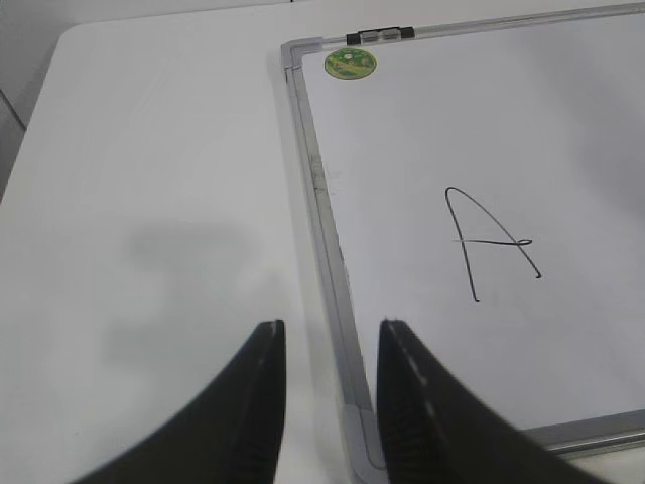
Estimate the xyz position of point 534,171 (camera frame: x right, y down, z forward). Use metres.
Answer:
(0.186, -0.047, 0.438)

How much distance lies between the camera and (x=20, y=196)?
450 mm

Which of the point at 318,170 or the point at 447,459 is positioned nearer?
the point at 447,459

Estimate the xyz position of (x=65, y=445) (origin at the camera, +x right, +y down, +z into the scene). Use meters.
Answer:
(-0.160, 0.137, 0.311)

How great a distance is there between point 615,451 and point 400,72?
39.9 cm

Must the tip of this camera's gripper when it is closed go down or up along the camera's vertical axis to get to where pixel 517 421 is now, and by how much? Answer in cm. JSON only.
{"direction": "down", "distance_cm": 8.5}

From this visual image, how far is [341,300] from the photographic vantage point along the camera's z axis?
36.5 centimetres

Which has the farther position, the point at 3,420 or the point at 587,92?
the point at 587,92

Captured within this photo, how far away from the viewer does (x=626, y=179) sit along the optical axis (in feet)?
1.402

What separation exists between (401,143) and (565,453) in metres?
0.283

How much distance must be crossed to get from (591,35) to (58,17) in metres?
0.641

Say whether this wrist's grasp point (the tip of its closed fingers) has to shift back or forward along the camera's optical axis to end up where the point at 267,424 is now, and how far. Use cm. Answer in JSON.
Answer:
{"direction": "back", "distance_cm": 3.0}

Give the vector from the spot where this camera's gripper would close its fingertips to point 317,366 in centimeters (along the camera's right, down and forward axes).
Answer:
(-0.6, 6.0, 21.6)

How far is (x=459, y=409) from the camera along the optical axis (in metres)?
0.080

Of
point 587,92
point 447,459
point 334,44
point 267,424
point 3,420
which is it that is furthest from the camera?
point 334,44

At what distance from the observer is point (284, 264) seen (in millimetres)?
389

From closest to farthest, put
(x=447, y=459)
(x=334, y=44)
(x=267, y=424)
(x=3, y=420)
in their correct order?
(x=447, y=459) < (x=267, y=424) < (x=3, y=420) < (x=334, y=44)

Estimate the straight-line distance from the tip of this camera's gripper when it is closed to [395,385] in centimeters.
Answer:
2.6

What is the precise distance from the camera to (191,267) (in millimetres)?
392

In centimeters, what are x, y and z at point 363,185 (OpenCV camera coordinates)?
(3.6, -3.6, 43.8)

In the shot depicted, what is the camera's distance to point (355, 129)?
486 millimetres

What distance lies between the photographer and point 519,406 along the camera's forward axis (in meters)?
0.312

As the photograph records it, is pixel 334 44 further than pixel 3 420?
Yes

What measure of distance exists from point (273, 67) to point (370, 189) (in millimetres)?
216

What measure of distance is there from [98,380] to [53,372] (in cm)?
3.3

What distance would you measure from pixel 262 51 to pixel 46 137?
24.9 centimetres

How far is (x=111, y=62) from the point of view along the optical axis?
0.582 m
